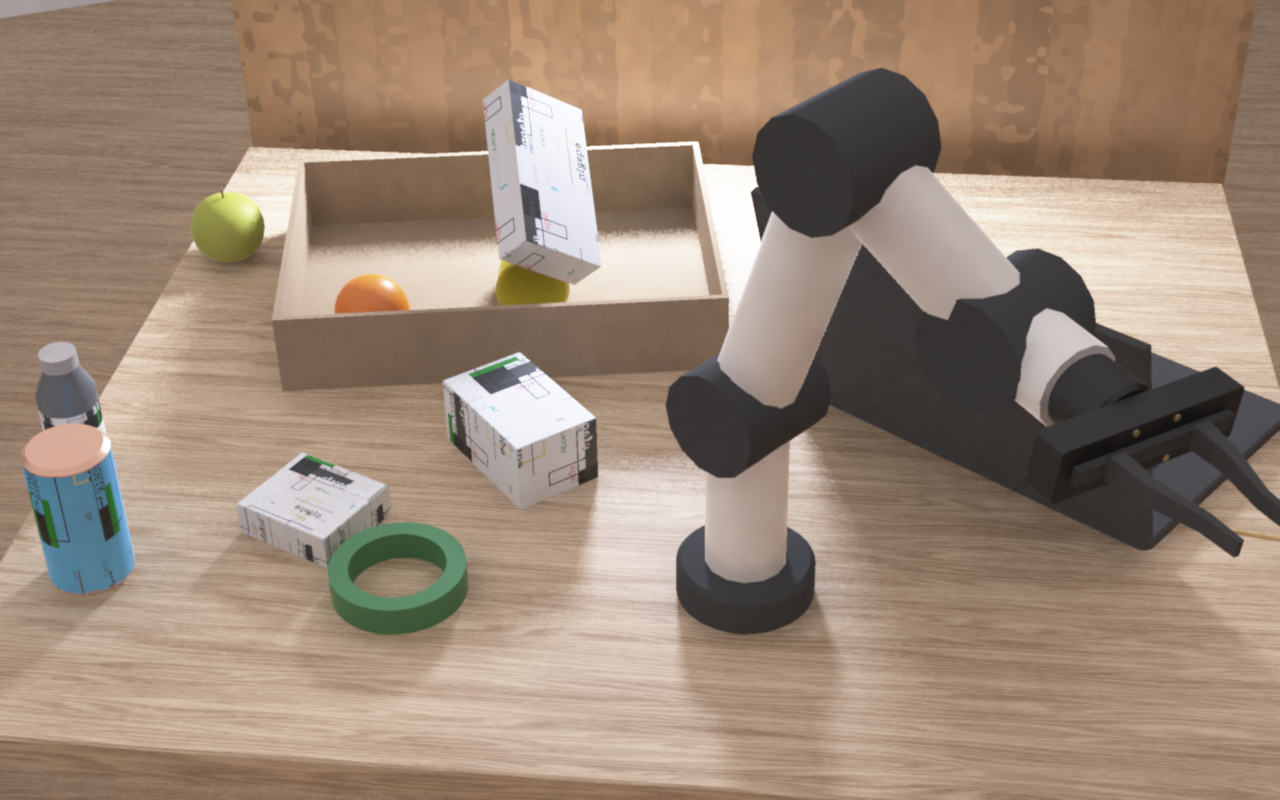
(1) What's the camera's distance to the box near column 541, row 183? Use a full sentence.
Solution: The camera sees the box near column 541, row 183 at a depth of 1.75 m.
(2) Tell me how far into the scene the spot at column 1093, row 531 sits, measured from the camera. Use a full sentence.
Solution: From the lens, the spot at column 1093, row 531 is about 1.54 m away.
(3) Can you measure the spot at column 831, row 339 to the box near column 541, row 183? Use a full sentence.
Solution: Going straight from the spot at column 831, row 339 to the box near column 541, row 183 covers 0.32 m.
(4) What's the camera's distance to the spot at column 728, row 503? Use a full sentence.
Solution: Relative to the camera, the spot at column 728, row 503 sits at a depth of 1.41 m.
